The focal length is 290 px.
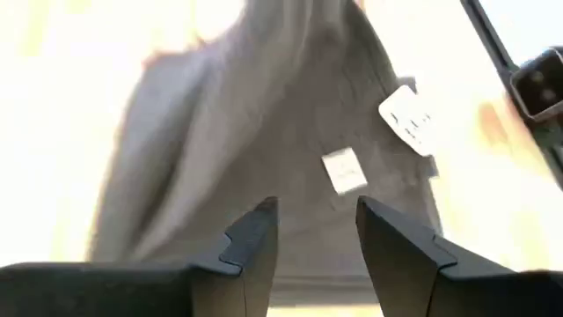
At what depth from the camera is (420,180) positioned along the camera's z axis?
0.24m

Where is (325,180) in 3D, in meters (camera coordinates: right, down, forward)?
(0.035, 0.016, 0.240)

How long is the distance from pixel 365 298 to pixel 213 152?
0.17m

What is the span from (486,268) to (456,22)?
0.32 metres

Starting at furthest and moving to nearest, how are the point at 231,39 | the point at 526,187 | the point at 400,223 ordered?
1. the point at 231,39
2. the point at 526,187
3. the point at 400,223

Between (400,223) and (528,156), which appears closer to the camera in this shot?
(400,223)

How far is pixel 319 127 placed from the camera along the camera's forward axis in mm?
257

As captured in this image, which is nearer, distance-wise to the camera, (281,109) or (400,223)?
(400,223)

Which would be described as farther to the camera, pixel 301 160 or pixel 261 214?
pixel 301 160

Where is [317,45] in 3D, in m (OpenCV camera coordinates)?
(0.034, -0.118, 0.291)

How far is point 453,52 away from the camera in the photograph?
0.922 ft

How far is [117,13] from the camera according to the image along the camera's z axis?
0.32m

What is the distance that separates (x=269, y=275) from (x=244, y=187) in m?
0.16

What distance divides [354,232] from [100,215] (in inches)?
8.24

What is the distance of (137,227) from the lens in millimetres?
232

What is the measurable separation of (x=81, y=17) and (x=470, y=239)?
44.5 cm

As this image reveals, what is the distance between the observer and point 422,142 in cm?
24.8

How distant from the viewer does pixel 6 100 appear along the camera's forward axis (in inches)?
11.05

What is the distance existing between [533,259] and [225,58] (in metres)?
0.31

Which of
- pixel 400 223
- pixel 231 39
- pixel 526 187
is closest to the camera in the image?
pixel 400 223

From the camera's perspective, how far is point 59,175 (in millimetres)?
251

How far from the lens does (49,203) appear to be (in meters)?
0.24

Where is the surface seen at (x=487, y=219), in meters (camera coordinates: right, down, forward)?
(0.161, 0.046, 0.222)
